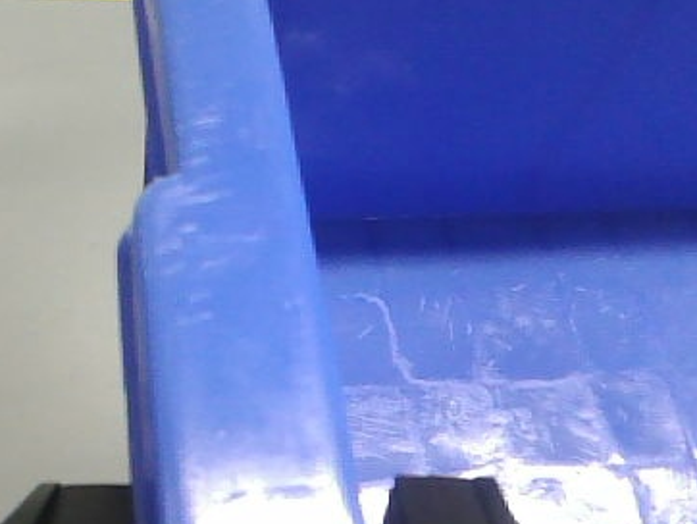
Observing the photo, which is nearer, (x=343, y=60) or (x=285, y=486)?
(x=285, y=486)

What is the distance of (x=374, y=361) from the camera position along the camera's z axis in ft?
0.998

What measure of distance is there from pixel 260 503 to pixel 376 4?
179 mm

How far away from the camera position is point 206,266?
108mm

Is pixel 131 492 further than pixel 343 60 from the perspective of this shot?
No

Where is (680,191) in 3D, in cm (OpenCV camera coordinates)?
(11.2, -2.4, 34.0)

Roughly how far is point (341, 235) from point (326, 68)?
64 millimetres

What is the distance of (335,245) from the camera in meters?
0.312

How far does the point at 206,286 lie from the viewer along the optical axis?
0.350ft

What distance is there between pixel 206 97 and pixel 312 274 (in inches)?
0.92

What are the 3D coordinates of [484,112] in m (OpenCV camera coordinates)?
(0.040, -0.045, 0.292)

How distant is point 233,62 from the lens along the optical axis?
10.8cm

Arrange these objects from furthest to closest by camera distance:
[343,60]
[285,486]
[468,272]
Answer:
1. [468,272]
2. [343,60]
3. [285,486]

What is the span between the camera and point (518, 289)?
0.332 metres

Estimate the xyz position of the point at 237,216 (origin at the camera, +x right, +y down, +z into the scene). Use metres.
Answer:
(-0.013, -0.005, 0.113)

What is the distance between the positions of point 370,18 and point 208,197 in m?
0.151

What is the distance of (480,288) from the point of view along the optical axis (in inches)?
13.03

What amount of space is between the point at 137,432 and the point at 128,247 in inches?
0.96

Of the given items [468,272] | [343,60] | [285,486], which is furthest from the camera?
[468,272]

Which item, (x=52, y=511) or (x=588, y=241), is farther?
(x=588, y=241)

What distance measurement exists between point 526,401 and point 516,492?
30mm

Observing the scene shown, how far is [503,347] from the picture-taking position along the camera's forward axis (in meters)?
0.311

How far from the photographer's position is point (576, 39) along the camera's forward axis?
0.277m
